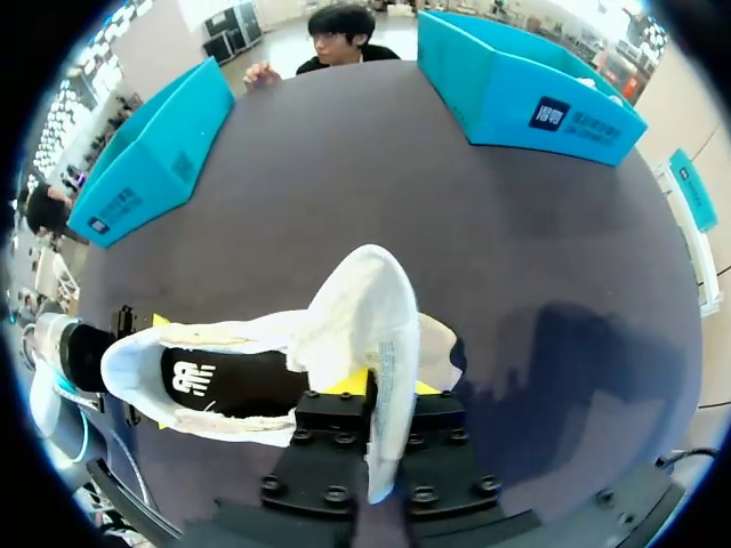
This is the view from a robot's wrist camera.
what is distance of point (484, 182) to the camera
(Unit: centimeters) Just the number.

24.4

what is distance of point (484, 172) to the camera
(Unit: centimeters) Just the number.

24.8

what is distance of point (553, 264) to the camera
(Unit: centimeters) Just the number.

21.2

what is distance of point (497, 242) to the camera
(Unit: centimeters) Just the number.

22.1

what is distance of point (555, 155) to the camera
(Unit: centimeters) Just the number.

26.2

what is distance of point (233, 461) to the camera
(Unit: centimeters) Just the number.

16.0

